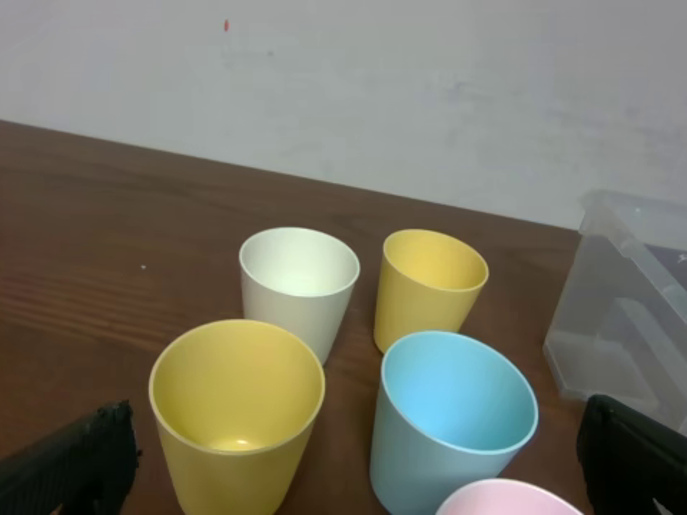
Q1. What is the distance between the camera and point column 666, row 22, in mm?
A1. 463 mm

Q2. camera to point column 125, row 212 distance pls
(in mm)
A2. 470 mm

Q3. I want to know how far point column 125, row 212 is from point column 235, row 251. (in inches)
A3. 5.0 in

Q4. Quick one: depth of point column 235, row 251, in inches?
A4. 17.4 in

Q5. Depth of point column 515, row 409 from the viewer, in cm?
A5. 23.7 cm

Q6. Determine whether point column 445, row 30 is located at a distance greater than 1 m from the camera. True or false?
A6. False

